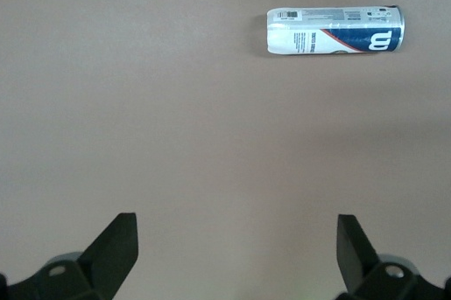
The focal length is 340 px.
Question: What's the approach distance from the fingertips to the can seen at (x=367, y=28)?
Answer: About 37 centimeters along the axis.

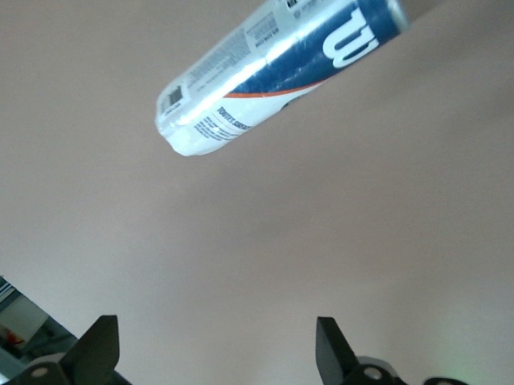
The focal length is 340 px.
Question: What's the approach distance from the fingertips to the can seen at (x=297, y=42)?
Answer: About 7 centimeters along the axis.

